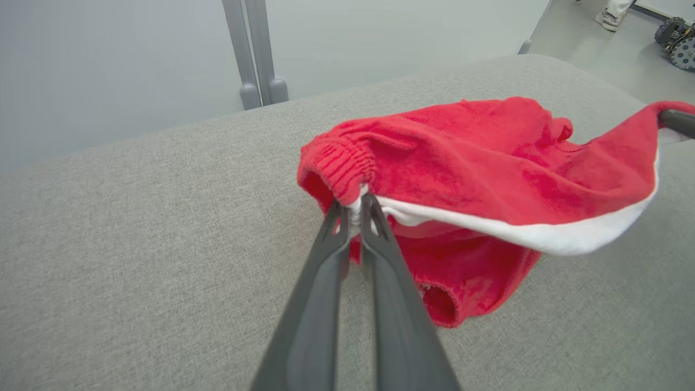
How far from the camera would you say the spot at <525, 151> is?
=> 0.195 meters
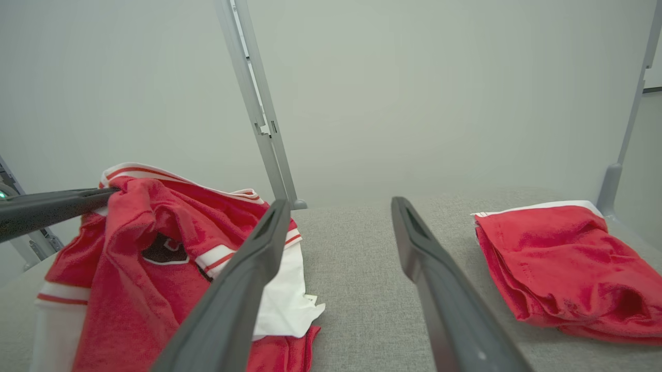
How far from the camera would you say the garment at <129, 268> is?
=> 0.152 meters
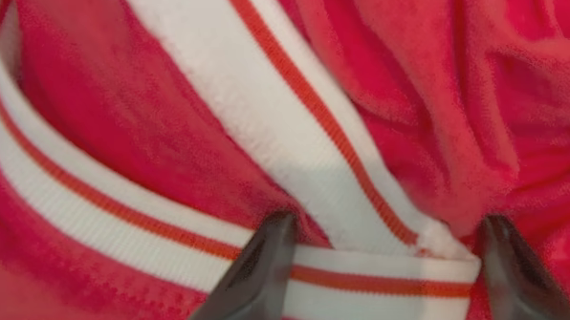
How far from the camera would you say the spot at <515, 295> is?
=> 0.074 meters
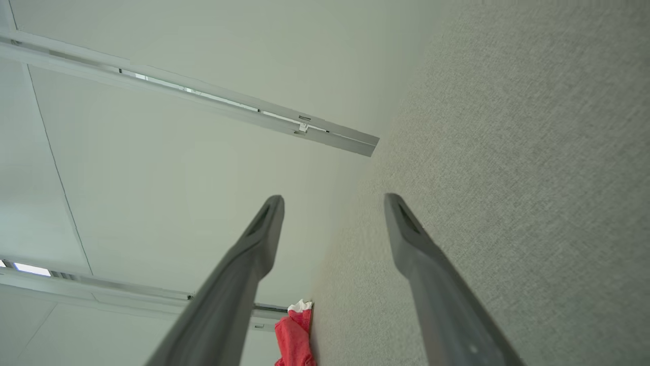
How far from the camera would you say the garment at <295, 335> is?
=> 0.496 meters
